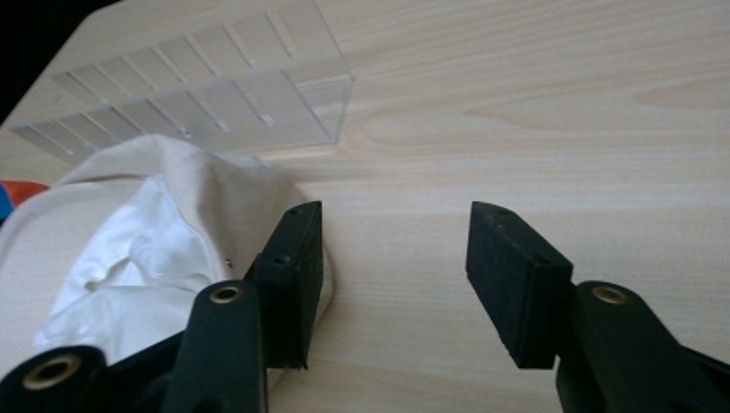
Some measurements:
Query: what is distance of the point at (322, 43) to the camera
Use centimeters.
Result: 26.6 cm or so.
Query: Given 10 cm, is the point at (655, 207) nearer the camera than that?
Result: Nope
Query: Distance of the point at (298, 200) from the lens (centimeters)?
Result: It's 23.1 cm away.
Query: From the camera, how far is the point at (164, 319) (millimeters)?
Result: 145 mm or so.
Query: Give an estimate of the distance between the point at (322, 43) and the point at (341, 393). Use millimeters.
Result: About 224 mm.
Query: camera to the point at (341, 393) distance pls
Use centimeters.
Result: It's 17.6 cm away.
